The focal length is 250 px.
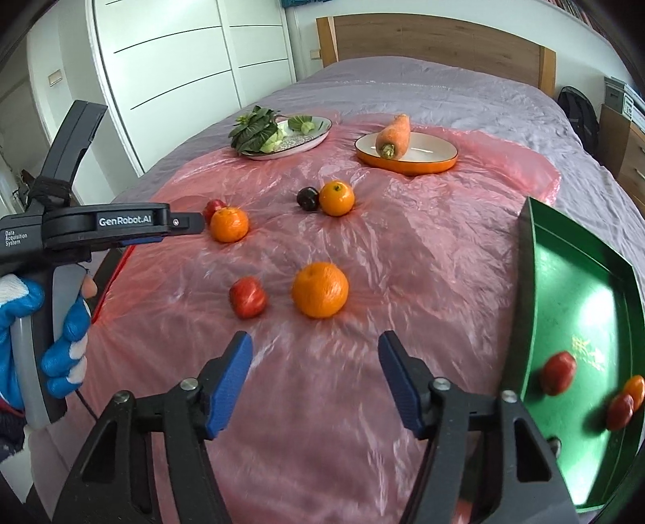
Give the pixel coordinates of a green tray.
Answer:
[581,306]

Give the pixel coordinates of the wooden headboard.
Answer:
(435, 40)

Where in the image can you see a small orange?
[635,390]

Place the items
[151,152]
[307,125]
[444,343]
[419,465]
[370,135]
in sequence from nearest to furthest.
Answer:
1. [419,465]
2. [444,343]
3. [370,135]
4. [307,125]
5. [151,152]

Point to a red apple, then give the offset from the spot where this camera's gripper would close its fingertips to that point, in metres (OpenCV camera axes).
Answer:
(247, 297), offset (-0.055, -0.014, 0.064)

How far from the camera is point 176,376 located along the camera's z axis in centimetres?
16.4

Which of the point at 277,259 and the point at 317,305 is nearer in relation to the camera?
the point at 317,305

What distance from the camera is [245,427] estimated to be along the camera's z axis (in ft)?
0.444

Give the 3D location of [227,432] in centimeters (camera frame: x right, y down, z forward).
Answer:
(-5.9, 10.9, 13.3)

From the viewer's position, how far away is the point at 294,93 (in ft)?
2.561

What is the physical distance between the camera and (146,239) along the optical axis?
13.2 centimetres

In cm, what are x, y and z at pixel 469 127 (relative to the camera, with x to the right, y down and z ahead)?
(37.0, -34.3, 43.7)

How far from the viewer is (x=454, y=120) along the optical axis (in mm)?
465

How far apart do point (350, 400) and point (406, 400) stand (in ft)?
0.246

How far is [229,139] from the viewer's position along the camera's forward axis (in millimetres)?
506

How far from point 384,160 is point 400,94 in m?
0.582

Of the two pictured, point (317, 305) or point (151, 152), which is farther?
point (151, 152)

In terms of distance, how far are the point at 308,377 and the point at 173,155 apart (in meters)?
0.655

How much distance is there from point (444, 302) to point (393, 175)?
0.609ft

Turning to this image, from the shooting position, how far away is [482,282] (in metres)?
0.172

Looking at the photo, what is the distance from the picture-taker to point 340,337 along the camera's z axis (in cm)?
17.1
